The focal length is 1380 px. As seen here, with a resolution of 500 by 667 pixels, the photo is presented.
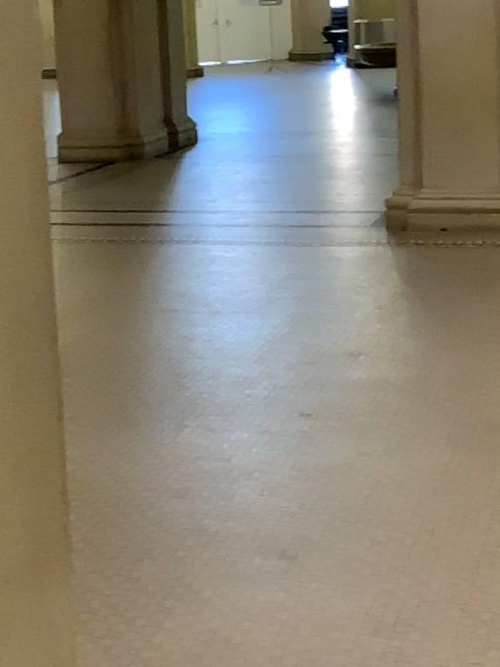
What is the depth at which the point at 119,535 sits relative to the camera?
14.0 ft

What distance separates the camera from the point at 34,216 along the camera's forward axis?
6.30 feet

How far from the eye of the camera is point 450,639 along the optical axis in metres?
3.54

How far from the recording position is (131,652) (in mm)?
3535

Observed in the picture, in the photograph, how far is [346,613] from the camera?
3708mm

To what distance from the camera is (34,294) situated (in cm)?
195
